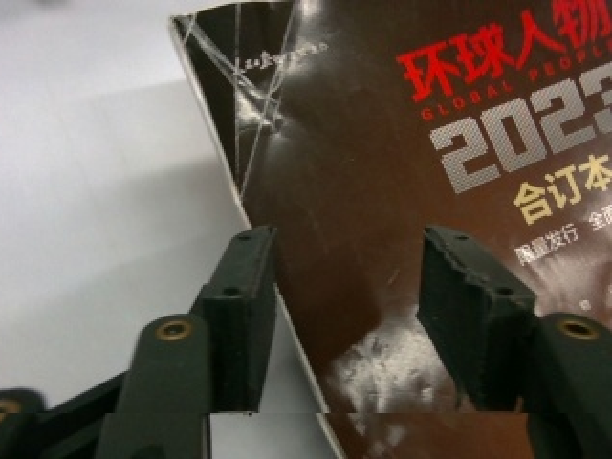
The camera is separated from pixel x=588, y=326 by 6 centimeters.
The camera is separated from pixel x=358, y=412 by 12 centimeters.
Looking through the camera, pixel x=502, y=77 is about 14 centimeters away.
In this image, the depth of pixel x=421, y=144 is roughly 13 centimeters.
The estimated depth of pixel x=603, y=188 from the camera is 14 centimeters.
